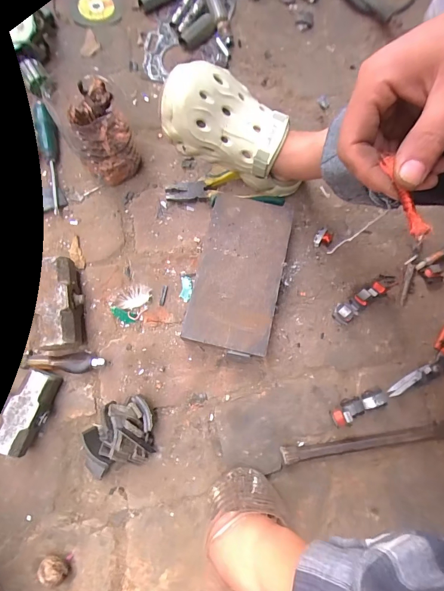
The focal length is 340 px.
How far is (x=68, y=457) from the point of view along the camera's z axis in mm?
468

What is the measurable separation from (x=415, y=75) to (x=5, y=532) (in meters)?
0.630

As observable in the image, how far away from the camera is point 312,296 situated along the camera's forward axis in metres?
0.530

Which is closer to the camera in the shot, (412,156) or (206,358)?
(412,156)

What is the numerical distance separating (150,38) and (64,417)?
619 mm

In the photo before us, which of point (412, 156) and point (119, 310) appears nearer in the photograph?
point (412, 156)

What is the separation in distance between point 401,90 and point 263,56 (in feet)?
1.581

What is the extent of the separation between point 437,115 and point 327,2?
584 millimetres

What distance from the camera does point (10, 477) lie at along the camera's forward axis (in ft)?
1.474

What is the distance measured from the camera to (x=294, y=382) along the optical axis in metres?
0.504

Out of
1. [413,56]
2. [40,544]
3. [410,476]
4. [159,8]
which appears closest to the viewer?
[413,56]

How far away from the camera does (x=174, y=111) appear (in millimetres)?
381

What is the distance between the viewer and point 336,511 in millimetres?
472

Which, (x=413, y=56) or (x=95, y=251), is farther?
(x=95, y=251)

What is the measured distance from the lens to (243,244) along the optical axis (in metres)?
0.479

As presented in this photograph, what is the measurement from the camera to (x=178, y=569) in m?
0.444

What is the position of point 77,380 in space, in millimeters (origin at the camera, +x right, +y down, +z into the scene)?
(-206, 122, 482)

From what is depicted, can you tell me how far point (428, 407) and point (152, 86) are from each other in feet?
2.202

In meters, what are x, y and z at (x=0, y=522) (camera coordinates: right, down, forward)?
(-0.289, 0.296, 0.440)

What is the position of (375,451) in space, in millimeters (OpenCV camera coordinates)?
(223, 227, 490)

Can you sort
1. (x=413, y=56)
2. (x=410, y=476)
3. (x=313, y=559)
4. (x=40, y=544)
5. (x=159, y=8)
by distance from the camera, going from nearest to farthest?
1. (x=413, y=56)
2. (x=313, y=559)
3. (x=40, y=544)
4. (x=410, y=476)
5. (x=159, y=8)

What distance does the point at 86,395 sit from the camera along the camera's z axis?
0.479m

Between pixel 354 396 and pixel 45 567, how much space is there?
0.464m
